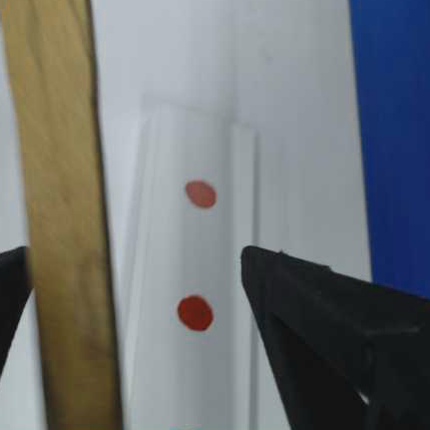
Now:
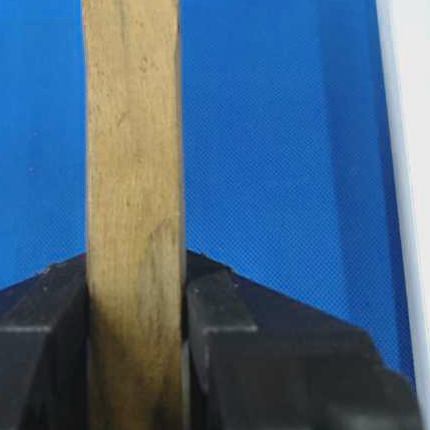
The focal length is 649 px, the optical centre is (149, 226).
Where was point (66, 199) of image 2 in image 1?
out of view
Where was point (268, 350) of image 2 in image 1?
on the gripper
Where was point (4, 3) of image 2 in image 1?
out of view
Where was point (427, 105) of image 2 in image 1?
[3, 157]
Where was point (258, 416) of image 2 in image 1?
on the gripper
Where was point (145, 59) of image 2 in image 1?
moved
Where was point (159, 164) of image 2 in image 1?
moved
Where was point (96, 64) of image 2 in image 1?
moved
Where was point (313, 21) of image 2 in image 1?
out of view
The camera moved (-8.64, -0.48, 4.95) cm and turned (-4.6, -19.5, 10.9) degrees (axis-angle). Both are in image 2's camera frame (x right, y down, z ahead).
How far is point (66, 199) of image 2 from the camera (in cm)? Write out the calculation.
Same point in image 1: out of view, so can't triangulate
Depth by eye: about 27.1 cm
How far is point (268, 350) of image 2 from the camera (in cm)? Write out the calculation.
Same point in image 1: it moves with the camera, so can't triangulate
Depth by eye: about 7.8 cm
